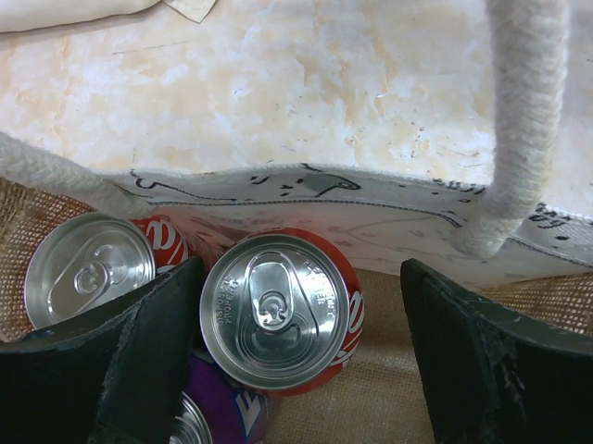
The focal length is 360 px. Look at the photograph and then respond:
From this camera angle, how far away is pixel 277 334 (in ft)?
0.412

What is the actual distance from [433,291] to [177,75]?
268 mm

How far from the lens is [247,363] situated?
0.125 m

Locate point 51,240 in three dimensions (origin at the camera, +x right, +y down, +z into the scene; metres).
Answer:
(-0.100, 0.007, 0.143)

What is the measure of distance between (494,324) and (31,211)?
15.9 cm

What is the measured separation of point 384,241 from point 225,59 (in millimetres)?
209

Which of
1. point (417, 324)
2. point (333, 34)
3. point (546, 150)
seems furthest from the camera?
point (333, 34)

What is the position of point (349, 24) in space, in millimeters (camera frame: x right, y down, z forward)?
(38, -156, 282)

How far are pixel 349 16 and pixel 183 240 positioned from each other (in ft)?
0.758

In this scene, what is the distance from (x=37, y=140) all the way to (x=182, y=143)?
0.127 m

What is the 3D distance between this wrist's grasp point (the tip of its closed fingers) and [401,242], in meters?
0.047

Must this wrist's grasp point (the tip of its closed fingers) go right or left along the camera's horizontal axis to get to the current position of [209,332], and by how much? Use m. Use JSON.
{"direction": "left", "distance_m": 0.034}

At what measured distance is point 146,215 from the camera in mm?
126

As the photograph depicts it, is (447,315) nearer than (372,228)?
Yes

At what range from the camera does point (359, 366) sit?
0.225m

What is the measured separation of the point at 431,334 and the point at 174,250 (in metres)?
0.103

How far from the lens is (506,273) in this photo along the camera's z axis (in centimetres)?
14.5

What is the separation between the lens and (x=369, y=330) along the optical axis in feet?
0.753

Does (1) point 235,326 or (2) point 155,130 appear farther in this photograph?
(2) point 155,130

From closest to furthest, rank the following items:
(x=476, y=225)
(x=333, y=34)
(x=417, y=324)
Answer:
(x=476, y=225), (x=417, y=324), (x=333, y=34)

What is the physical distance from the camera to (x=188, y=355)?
0.417ft

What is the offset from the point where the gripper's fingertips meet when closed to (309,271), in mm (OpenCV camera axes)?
(2, -2, -19)

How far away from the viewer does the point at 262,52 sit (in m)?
0.286

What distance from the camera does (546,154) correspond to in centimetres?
6.5

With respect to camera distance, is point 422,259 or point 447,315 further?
point 422,259

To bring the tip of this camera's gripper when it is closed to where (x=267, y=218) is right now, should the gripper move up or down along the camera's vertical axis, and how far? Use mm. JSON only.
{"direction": "up", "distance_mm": 21}

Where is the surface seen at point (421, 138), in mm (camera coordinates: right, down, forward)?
(85, -60, 256)
